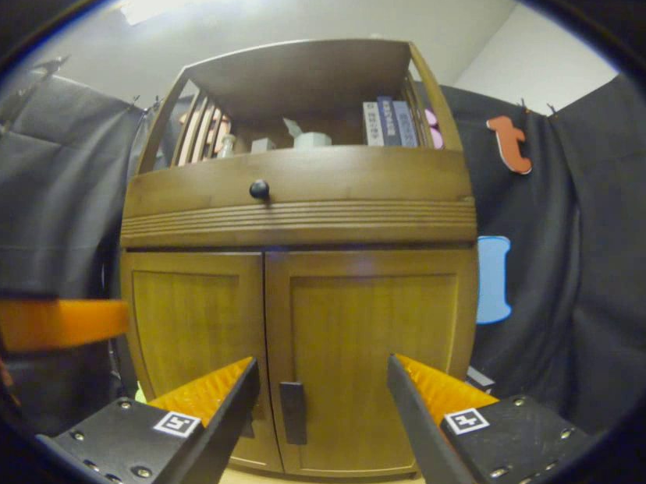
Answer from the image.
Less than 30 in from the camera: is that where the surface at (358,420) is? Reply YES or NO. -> YES
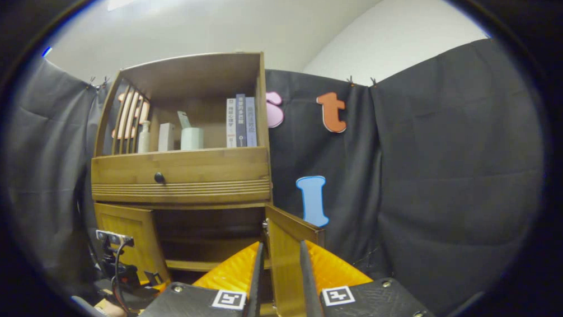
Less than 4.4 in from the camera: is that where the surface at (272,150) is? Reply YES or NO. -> NO
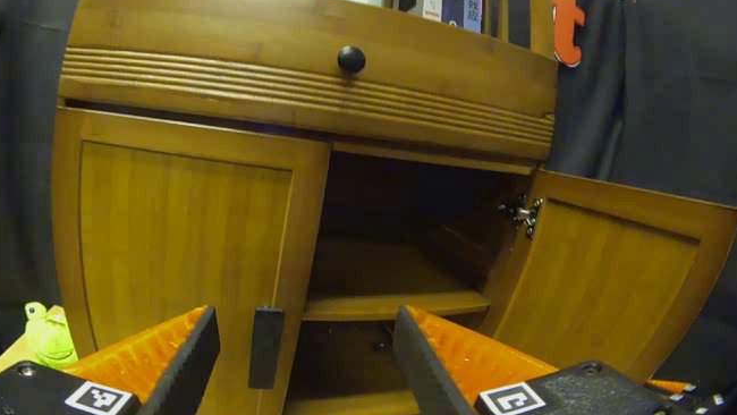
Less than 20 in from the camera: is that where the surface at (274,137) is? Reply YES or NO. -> YES
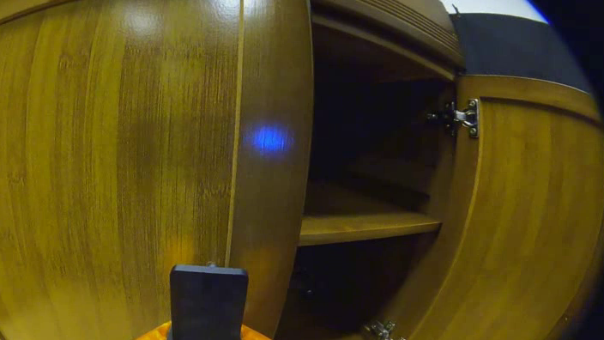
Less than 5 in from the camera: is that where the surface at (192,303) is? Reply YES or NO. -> YES
